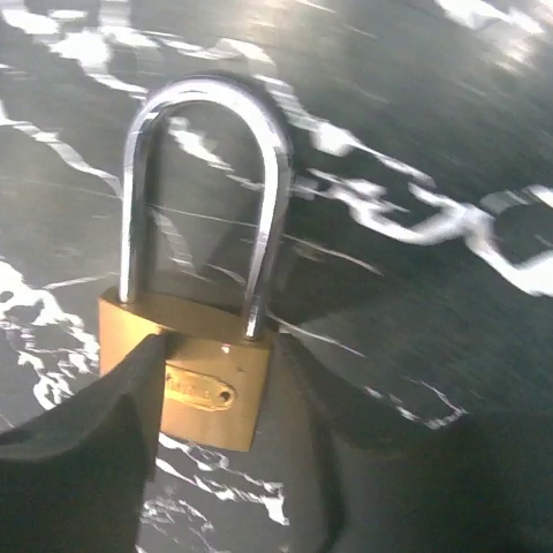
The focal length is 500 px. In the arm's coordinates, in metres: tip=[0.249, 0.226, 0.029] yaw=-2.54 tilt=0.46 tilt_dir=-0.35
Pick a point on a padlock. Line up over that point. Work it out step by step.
Padlock: pixel (198, 386)
Spot straight below the gripper: (204, 333)
Gap right in the image ≈ -0.001 m
Gap up in the image ≈ -0.019 m
Image right, in the arm's axes = (cos(yaw), sin(yaw)) = (cos(-2.54), sin(-2.54)) = (-0.824, -0.566)
Image up, in the arm's axes = (-sin(yaw), cos(yaw)) = (0.566, -0.824)
Move = gap right × image right + gap up × image up = -0.001 × (-0.824, -0.566) + (-0.019) × (0.566, -0.824) = (-0.010, 0.016) m
New position = tip + move = (0.249, 0.226) + (-0.010, 0.016) = (0.239, 0.242) m
Length of the move = √((-0.010)² + 0.016²) = 0.019 m
Lined up already (within 0.02 m)? 0.019 < 0.02, so yes
